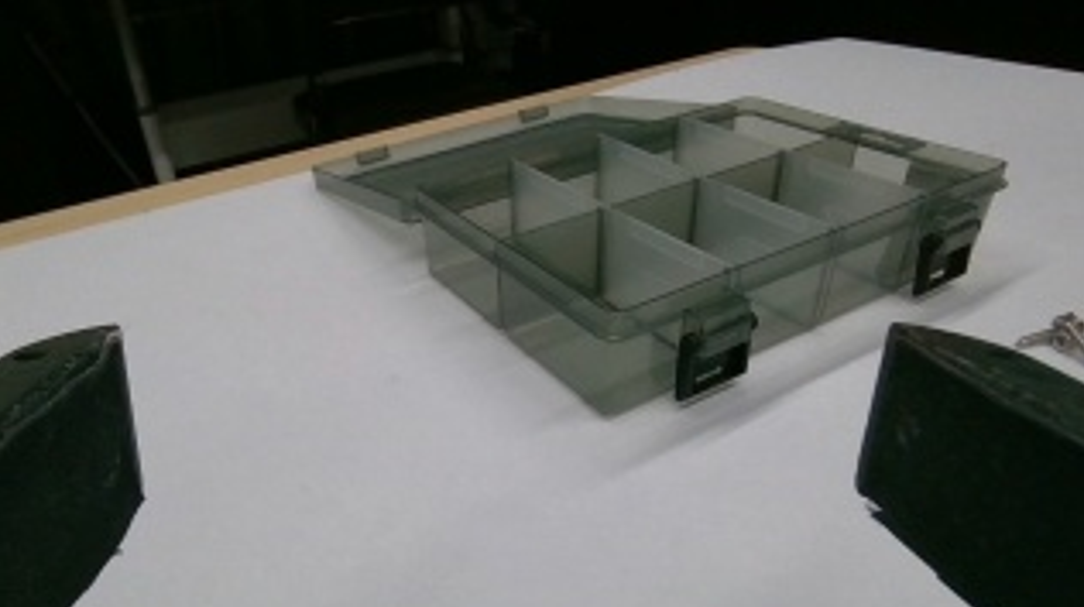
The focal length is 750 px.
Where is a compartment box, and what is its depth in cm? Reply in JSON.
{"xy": [656, 234], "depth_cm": 26.2}
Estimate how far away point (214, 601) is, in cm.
19.3
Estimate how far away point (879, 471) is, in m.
0.088
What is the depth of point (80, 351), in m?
0.081
